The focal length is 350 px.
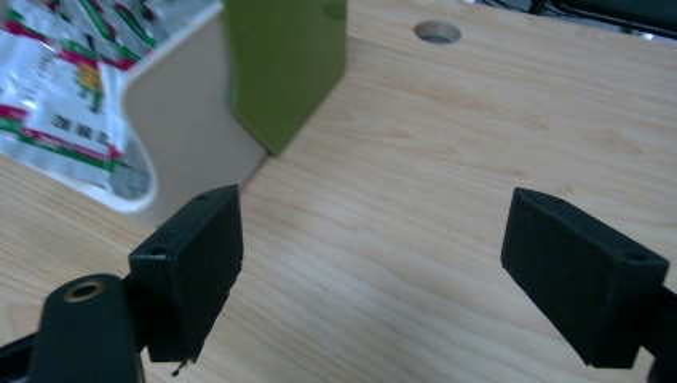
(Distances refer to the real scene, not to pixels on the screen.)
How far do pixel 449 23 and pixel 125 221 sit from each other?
361mm

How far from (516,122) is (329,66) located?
15.7cm

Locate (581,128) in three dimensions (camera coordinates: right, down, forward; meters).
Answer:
(0.195, -0.051, 0.273)

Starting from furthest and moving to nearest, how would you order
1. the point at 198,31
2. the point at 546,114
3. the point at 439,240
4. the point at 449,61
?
the point at 449,61 → the point at 546,114 → the point at 439,240 → the point at 198,31

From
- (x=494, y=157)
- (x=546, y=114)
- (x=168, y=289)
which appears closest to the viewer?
(x=168, y=289)

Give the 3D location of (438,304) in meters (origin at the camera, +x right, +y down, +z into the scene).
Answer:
(0.055, 0.061, 0.188)

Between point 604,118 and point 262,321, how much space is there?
0.304 m

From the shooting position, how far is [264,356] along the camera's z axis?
0.564ft

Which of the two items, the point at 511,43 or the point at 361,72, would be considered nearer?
the point at 361,72

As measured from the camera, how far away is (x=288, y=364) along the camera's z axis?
17.0cm

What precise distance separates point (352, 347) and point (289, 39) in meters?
0.180

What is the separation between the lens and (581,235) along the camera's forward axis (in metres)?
0.071

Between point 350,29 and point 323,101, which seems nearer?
point 323,101

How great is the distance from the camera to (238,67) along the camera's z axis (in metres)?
0.179

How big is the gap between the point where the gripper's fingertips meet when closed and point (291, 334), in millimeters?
98

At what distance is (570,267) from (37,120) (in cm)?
21.1

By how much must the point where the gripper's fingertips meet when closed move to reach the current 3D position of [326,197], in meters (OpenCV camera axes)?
(-0.016, -0.005, 0.119)

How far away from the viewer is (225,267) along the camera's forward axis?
0.282ft

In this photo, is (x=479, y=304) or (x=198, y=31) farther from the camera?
(x=479, y=304)

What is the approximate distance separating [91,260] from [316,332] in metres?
0.140

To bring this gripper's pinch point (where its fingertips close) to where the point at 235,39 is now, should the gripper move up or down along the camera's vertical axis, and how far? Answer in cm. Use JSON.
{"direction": "up", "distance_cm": 8.3}

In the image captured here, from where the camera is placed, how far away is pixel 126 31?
184mm

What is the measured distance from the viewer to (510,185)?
23.7cm

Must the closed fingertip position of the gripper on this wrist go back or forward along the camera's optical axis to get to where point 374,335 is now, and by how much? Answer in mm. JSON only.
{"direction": "forward", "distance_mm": 65}

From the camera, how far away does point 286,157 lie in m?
0.253

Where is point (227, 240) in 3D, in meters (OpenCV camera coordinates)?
(-0.028, 0.012, 0.087)

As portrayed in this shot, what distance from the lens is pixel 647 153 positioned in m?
0.256
